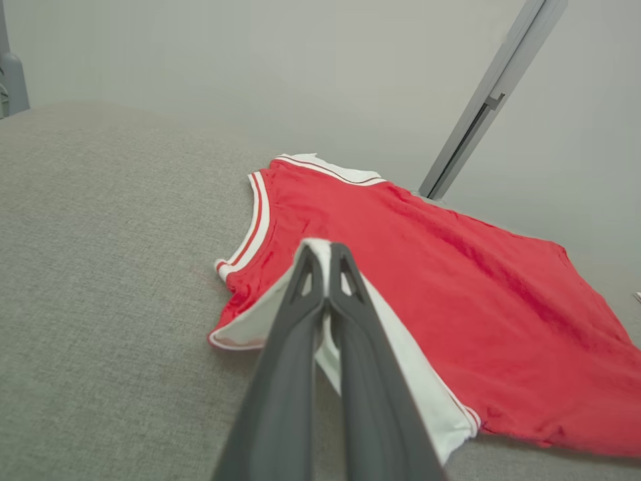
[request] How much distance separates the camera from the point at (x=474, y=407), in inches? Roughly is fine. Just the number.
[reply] 9
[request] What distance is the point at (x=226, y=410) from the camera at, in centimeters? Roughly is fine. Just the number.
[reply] 18
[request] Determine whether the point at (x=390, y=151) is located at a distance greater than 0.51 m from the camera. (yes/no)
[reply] yes
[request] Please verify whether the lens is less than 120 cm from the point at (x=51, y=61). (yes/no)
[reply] yes
